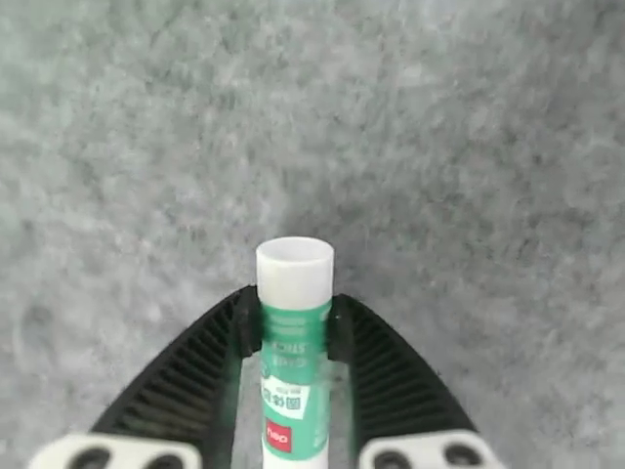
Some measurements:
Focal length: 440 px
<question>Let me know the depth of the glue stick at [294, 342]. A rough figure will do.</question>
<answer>Measured from the camera, the glue stick at [294, 342] is 12 centimeters away.</answer>
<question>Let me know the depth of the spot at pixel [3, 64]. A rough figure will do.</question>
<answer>Measured from the camera, the spot at pixel [3, 64] is 11 centimeters away.</answer>
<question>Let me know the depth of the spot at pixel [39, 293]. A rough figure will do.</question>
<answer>Measured from the camera, the spot at pixel [39, 293] is 14 centimeters away.</answer>
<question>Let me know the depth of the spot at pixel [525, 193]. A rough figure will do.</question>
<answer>Measured from the camera, the spot at pixel [525, 193] is 13 centimeters away.</answer>
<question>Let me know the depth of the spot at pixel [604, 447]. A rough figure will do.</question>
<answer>Measured from the camera, the spot at pixel [604, 447] is 16 centimeters away.</answer>
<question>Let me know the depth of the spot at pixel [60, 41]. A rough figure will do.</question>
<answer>Measured from the camera, the spot at pixel [60, 41] is 11 centimeters away.</answer>
